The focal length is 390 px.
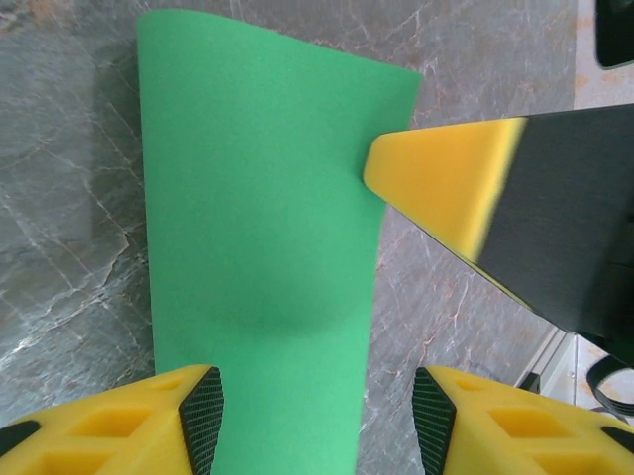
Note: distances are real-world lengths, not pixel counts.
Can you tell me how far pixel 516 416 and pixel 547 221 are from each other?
0.151 feet

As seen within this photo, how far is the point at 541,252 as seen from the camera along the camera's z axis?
0.093 metres

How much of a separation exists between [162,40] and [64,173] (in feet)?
0.165

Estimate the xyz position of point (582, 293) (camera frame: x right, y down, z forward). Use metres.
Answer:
(0.066, 0.013, 0.095)

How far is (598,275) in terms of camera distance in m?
0.094

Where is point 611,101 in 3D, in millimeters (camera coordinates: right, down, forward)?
(401, -184, 517)

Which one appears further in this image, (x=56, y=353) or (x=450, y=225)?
(x=56, y=353)

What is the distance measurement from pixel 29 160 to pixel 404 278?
0.685ft

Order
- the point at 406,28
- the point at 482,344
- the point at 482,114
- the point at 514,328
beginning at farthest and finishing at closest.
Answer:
the point at 514,328
the point at 482,344
the point at 482,114
the point at 406,28

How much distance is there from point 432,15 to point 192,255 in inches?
8.89

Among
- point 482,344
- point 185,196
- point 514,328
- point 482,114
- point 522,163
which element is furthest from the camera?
point 514,328

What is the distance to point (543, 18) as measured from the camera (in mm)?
384

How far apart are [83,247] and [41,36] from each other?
2.46 inches

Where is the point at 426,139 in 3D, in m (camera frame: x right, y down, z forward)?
(0.030, -0.026, 0.101)

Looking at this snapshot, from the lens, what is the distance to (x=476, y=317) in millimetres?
346

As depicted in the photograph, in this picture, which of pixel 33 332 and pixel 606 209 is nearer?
pixel 606 209

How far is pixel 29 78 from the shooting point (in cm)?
10.9

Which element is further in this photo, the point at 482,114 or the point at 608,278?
the point at 482,114

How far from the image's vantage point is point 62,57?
0.114 meters

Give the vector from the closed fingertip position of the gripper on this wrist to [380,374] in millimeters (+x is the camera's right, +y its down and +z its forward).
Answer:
(43, 53, 156)

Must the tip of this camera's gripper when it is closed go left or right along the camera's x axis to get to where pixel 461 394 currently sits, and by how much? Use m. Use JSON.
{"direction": "right", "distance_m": 0.027}

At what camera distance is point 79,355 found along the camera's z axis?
0.413 feet

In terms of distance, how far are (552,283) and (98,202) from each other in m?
0.133

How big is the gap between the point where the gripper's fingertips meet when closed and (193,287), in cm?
5.0

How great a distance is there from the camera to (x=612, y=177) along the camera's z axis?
0.088 m

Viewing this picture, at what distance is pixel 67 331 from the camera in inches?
4.84

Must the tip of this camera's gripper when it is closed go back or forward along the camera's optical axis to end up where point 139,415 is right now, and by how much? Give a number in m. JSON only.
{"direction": "back", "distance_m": 0.024}
